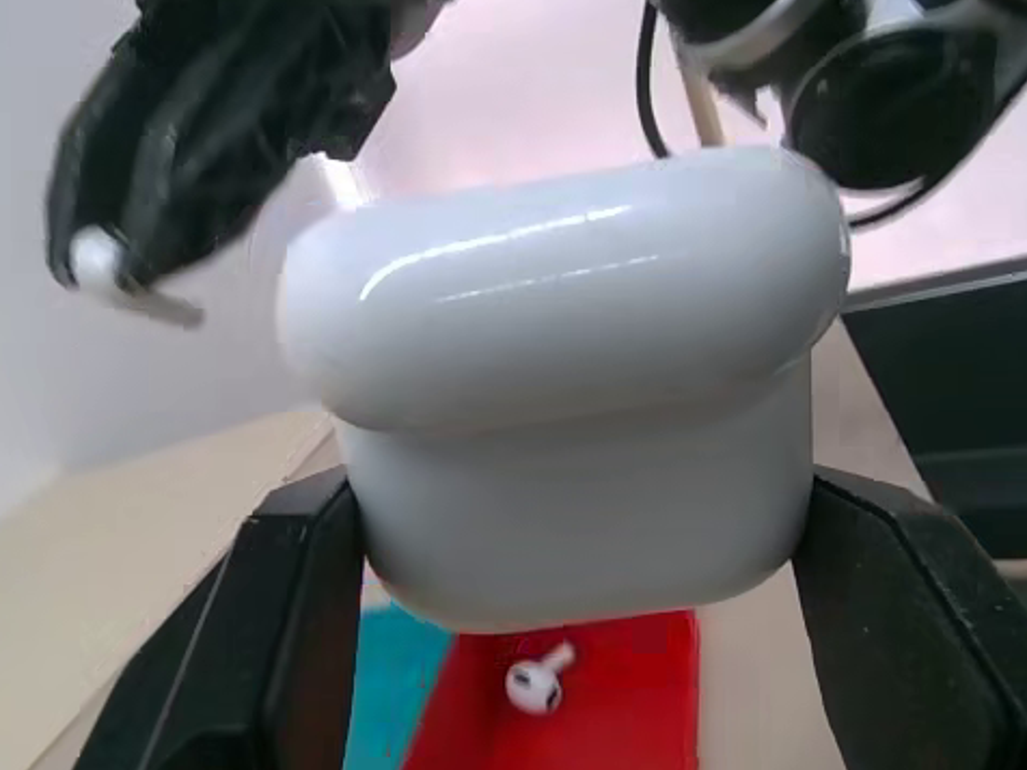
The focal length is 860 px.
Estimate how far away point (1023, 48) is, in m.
0.255
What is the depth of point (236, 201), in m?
0.152
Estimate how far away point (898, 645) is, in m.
0.072
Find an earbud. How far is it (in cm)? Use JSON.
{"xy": [533, 689], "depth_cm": 27.4}
